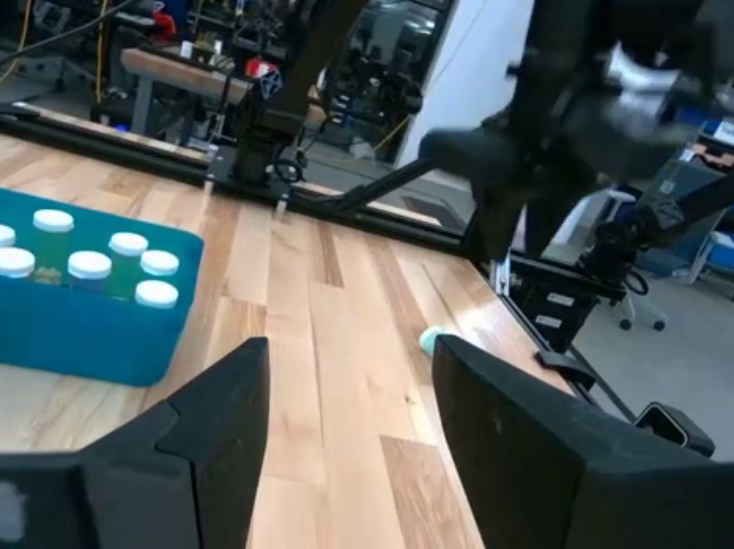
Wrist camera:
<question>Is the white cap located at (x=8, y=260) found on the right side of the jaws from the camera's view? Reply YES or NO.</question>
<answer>NO</answer>
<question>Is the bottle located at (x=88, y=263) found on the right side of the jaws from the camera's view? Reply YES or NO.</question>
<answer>NO</answer>
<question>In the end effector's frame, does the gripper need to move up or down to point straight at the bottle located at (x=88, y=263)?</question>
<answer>down</answer>
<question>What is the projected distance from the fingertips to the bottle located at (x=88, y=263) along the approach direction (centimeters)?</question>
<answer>22 cm</answer>
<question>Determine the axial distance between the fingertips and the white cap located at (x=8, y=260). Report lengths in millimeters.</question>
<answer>200 mm</answer>
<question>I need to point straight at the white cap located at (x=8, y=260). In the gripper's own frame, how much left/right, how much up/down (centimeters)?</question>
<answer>20 cm left, 5 cm down</answer>
